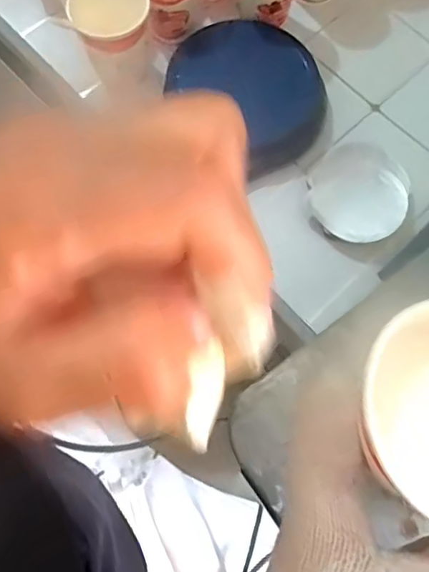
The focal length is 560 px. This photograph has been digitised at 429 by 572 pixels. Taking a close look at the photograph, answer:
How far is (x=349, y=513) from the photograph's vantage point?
199mm

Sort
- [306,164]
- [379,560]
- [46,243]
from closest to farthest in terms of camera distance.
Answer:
[46,243] → [379,560] → [306,164]

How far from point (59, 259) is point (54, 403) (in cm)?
3.7

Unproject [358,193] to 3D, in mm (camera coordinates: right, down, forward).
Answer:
(121, -80, 464)

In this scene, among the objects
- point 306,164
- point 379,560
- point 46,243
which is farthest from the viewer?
point 306,164

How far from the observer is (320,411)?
0.682 feet

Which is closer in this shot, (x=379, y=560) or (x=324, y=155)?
(x=379, y=560)

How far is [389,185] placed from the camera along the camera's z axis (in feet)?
1.524

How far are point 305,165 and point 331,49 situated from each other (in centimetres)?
13.6

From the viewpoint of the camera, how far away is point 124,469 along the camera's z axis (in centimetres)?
55.8

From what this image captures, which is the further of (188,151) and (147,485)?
(147,485)

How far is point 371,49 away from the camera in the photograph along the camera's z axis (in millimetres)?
537

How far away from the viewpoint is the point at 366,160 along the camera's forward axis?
1.539 feet

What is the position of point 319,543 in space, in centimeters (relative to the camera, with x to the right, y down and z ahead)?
(3.5, 8.4, 19.8)

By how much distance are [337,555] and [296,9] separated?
490 mm

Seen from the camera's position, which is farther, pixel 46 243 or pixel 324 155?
pixel 324 155

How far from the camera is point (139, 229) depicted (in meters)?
0.123

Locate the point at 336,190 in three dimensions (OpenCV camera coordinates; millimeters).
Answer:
(103, -83, 465)

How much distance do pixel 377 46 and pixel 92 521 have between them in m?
0.489

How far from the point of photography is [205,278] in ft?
0.415

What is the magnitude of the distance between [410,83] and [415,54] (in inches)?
1.49

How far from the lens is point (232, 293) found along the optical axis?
128 mm

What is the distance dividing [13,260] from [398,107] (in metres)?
0.480
